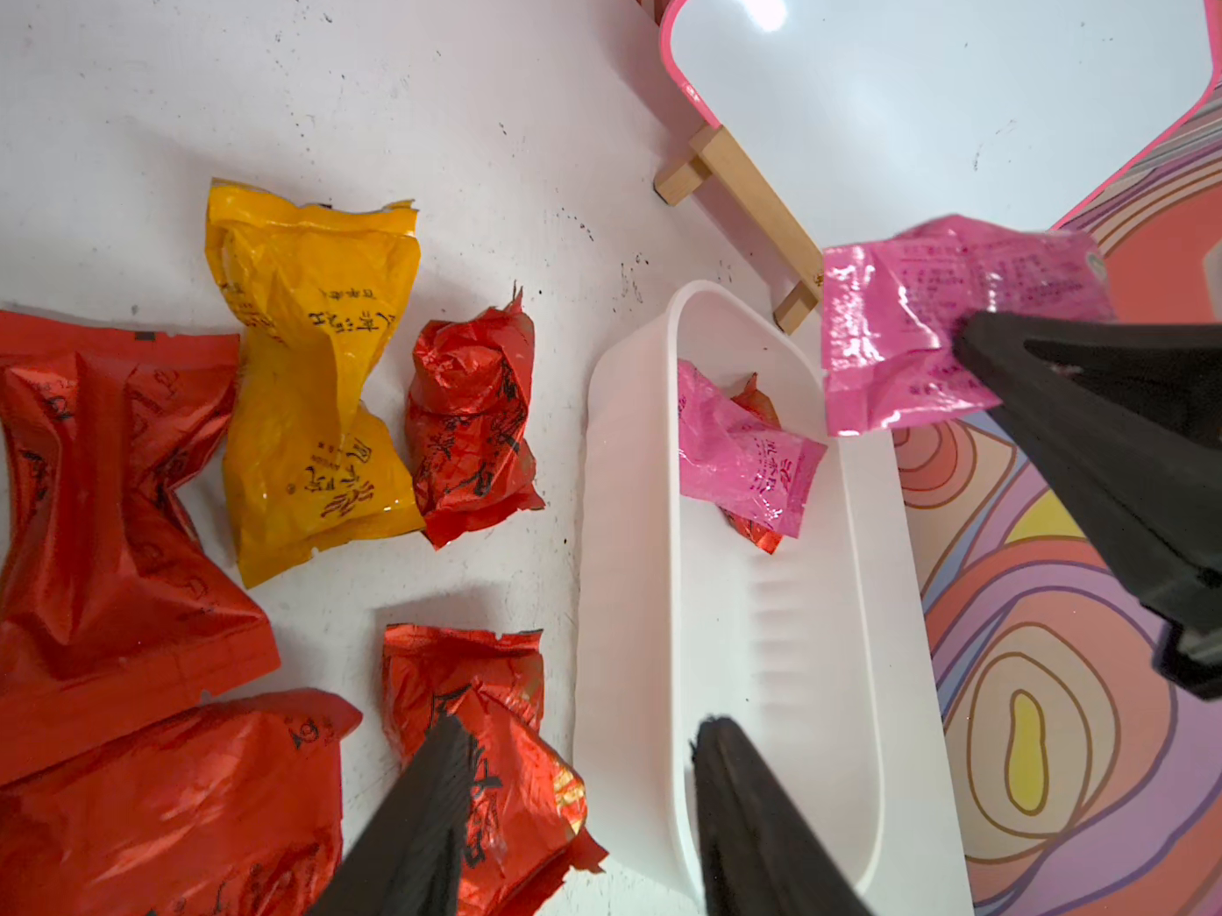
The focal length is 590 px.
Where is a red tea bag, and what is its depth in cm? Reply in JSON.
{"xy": [470, 392], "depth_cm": 20.6}
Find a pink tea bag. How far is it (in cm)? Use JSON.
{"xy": [903, 289], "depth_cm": 18.1}
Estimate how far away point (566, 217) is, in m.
0.33
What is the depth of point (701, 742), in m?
0.09
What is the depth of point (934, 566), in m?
0.63
